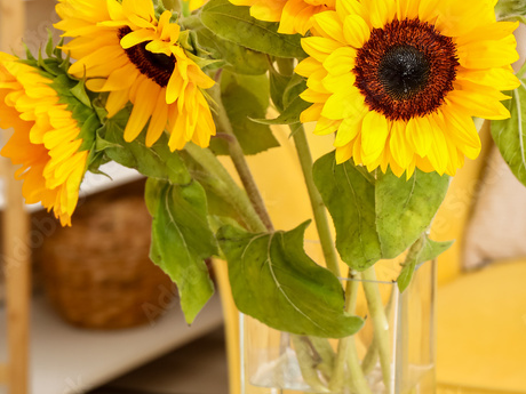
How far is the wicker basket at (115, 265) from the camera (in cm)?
226.0
